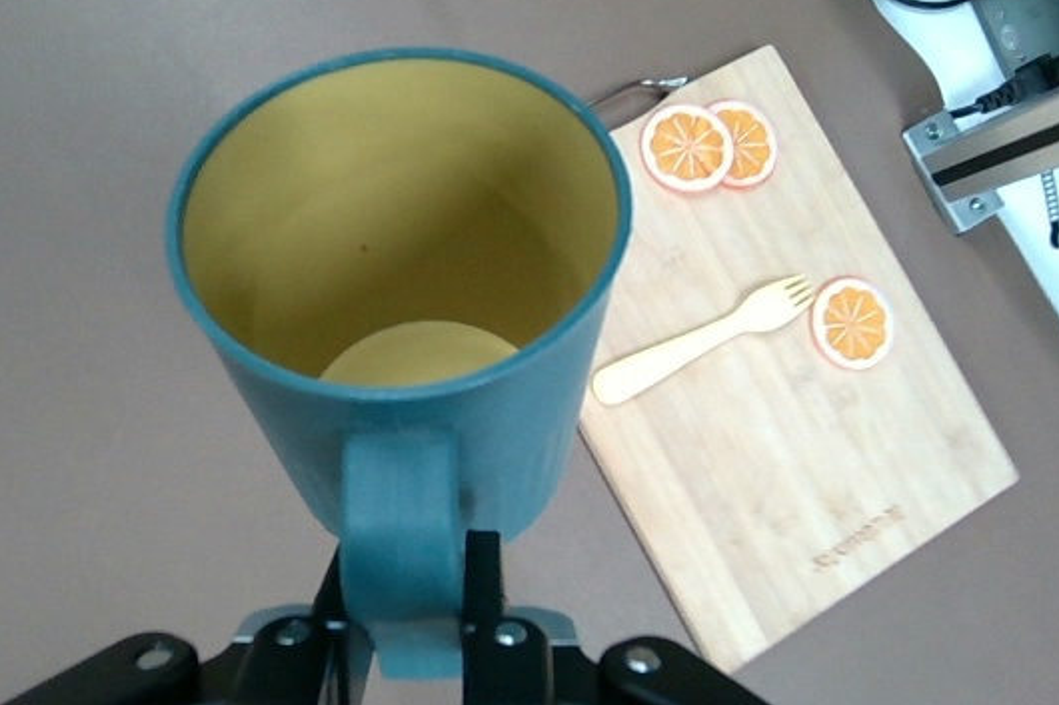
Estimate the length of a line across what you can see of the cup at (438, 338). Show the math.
True size ≈ 7.0 cm
Opposite edges: (264, 432), (624, 240)
Size in pixels = √((624 - 264)² + (432 - 240)²) = 408 px
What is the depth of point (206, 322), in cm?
12.1
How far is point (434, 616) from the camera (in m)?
0.120
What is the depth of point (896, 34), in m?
0.548
